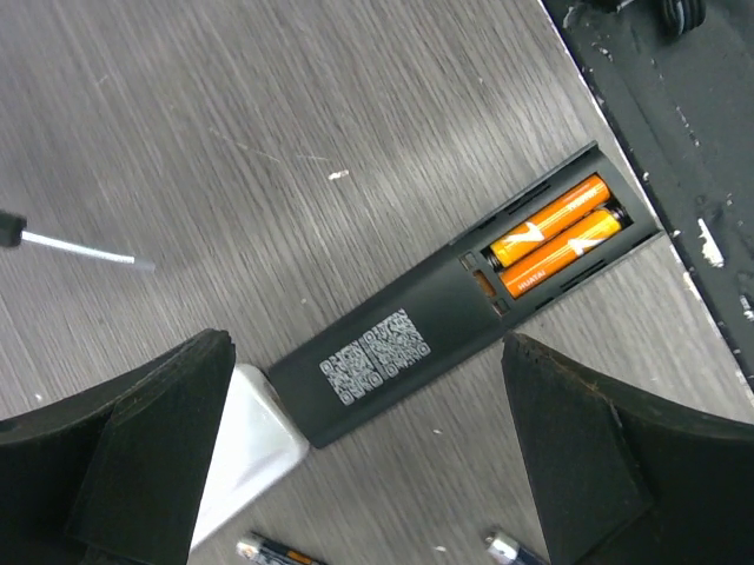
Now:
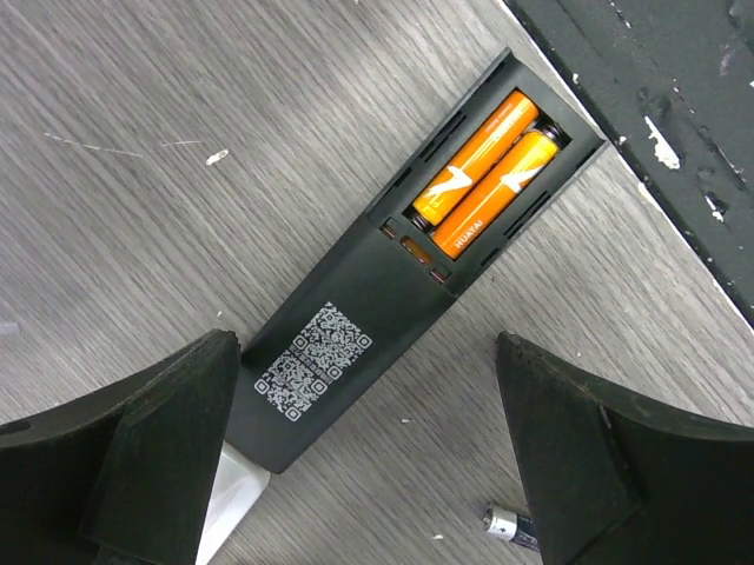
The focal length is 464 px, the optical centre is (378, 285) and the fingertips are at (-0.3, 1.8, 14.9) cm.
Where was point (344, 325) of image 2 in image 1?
[410, 331]
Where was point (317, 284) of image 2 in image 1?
[394, 293]
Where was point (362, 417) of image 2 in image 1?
[400, 419]
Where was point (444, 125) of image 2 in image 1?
[530, 189]
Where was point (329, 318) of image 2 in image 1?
[399, 322]
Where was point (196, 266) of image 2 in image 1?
[295, 257]
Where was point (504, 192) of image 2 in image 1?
[568, 253]
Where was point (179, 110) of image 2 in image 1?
[319, 132]
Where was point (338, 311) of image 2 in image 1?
[408, 318]
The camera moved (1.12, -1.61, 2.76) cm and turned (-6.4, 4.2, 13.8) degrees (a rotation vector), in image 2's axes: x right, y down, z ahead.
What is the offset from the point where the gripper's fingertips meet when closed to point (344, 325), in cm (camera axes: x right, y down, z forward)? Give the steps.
Match in image 1: (410, 331)
Lens distortion: small
Corrected for the turn = (410, 331) rotated by (6.4, -4.2, -13.8) degrees = (380, 275)
Shift in y = 275 − 325 = -50 px
Pixels from centre = 275 − 285 = -10 px
Depth = (focal length × move down − pixels from centre × move ahead) / shift = (464 × (-1.61) − (-10) × 2.76) / (-50) = (-747.04 − (-27.6)) / (-50) = -719.44 / (-50) = 14.4 cm
Right of the camera = (x − centre x) × depth / focal length = (344 − 378) × 14.4 / 464 = -1.1 cm
Down from the camera = (y − centre y) × depth / focal length = (325 − 285) × 14.4 / 464 = 1.2 cm
Offset = (right, down, depth) − fingertips = (-1.1, 1.2, 14.4) − (-0.3, 1.8, 14.9) = (-0.8, -0.6, -0.5) cm
Is that point where the fingertips would close? yes
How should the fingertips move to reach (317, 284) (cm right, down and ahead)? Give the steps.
Match in image 1: (394, 293)
Lens distortion: small
Corrected for the turn = (394, 293) rotated by (6.4, -4.2, -13.8) degrees = (355, 242)
Shift in y = 242 − 284 = -42 px
Pixels from centre = 242 − 285 = -43 px
Depth = (focal length × move down − pixels from centre × move ahead) / shift = (464 × (-1.61) − (-43) × 2.76) / (-42) = (-747.04 − (-118.68)) / (-42) = -628.36 / (-42) = 15.0 cm
Right of the camera = (x − centre x) × depth / focal length = (317 − 378) × 15.0 / 464 = -2.0 cm
Down from the camera = (y − centre y) × depth / focal length = (284 − 285) × 15.0 / 464 = 0.0 cm
Offset = (right, down, depth) − fingertips = (-2.0, 0.0, 15.0) − (-0.3, 1.8, 14.9) = (-1.7, -1.8, 0.1) cm
Is that point where the fingertips would close? maybe
